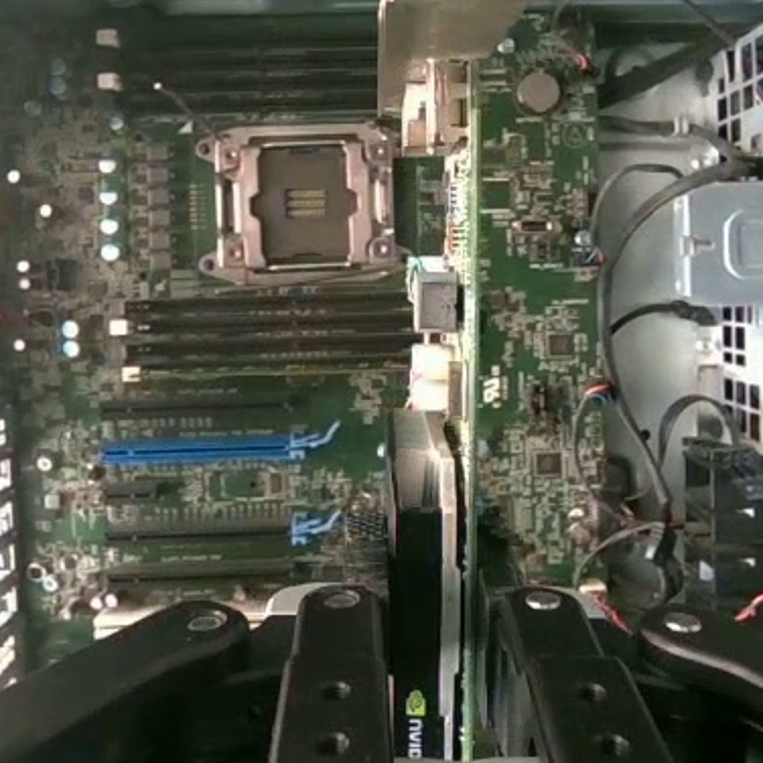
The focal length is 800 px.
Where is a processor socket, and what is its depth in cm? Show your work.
Location: (305, 189)
Edges: (219, 204), (393, 201)
Apparent size = √((393 - 219)² + (204 - 201)²) = 174 px
True size ≈ 8.3 cm
Distance = focal length · true size / apparent size = 800 · 8.3 / 174 = 38.2 cm
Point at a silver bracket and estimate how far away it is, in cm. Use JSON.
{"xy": [755, 240], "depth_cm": 31.2}
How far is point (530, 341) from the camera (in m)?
0.390
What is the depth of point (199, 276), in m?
0.384
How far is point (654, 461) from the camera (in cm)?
36.7
